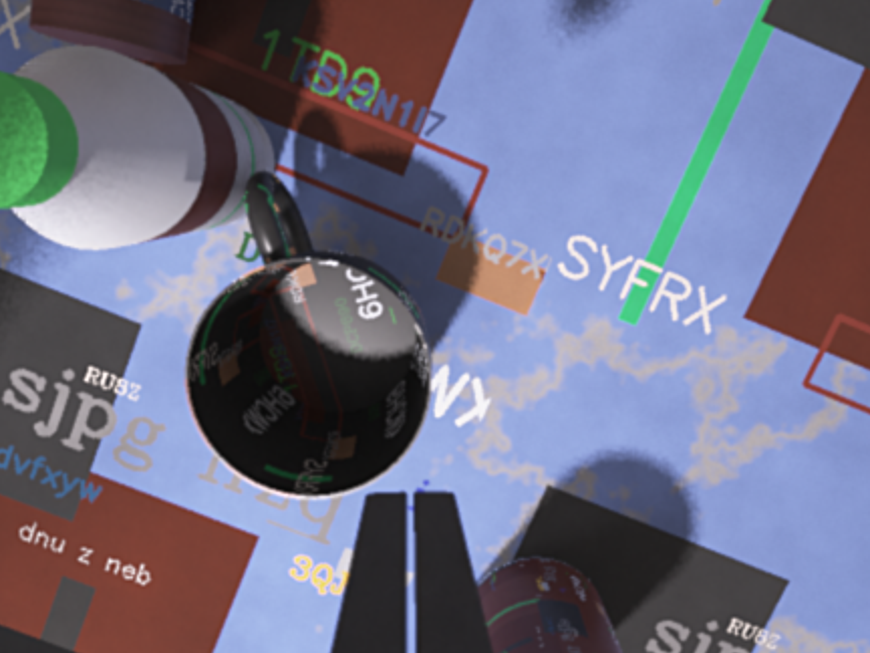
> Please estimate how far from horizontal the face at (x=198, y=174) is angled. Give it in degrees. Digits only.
90
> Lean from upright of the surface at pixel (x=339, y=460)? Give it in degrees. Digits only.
3
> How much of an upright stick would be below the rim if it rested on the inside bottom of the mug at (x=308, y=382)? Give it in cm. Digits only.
7.2
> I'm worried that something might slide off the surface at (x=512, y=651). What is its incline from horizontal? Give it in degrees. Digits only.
90
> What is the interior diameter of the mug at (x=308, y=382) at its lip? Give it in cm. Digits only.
8.3
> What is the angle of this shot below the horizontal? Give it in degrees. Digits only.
78
